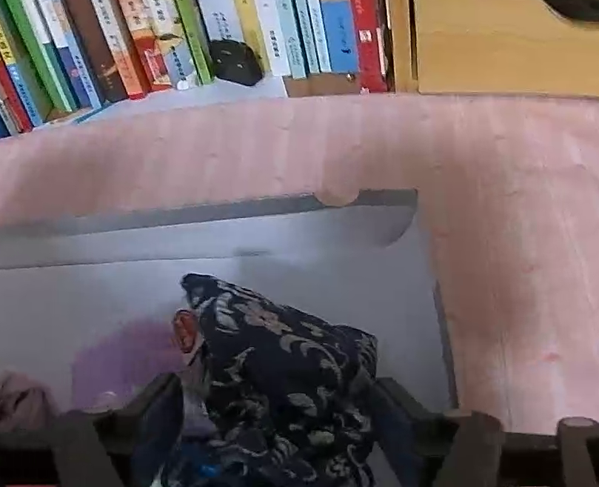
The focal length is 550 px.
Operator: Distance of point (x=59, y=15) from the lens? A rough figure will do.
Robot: 36 centimetres
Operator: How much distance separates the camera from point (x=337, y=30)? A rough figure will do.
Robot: 37 centimetres
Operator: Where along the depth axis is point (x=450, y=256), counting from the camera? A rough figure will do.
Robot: 26 centimetres
